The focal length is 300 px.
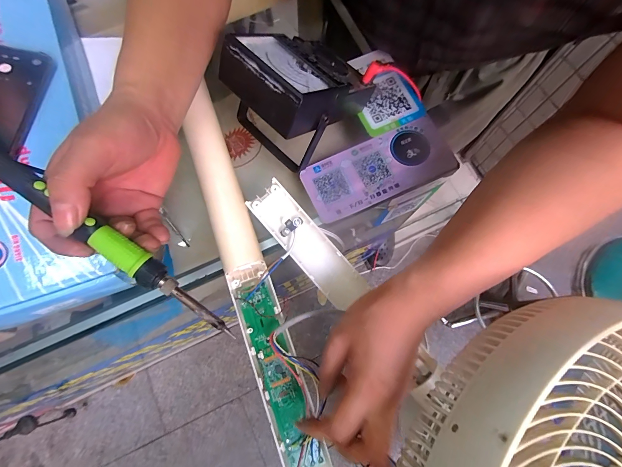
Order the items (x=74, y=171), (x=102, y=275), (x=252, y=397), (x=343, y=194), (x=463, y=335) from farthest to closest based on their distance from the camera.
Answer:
1. (x=252, y=397)
2. (x=463, y=335)
3. (x=343, y=194)
4. (x=102, y=275)
5. (x=74, y=171)

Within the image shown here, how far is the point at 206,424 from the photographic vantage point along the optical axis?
1.260 metres

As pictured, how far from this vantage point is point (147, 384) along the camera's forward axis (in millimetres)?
1323

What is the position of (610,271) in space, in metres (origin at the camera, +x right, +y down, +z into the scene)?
(0.737, 0.094, 0.745)

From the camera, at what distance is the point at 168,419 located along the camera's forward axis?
4.183 feet

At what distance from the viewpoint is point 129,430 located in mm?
1289

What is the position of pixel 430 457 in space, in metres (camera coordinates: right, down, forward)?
(0.081, 0.151, 0.204)

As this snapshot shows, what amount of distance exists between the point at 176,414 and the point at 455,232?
143.5 centimetres

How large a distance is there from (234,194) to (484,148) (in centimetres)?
124.6

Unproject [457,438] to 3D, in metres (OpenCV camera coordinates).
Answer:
(0.095, 0.133, 0.197)

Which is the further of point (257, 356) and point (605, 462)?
point (257, 356)

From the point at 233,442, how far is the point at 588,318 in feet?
4.568

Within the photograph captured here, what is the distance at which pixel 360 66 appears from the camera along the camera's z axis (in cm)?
44.3

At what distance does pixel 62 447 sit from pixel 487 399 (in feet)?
5.914

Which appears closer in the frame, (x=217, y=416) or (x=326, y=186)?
(x=326, y=186)

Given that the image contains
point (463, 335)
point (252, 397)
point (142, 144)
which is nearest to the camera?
point (142, 144)

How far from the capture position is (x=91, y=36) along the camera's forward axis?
18.89 inches

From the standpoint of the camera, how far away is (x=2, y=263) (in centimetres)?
29.3

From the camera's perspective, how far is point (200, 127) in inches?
14.60

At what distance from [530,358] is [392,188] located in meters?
0.239

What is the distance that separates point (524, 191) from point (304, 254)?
0.729 feet

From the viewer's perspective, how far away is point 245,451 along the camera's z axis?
1.233 meters

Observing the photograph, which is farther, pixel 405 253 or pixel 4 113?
pixel 405 253
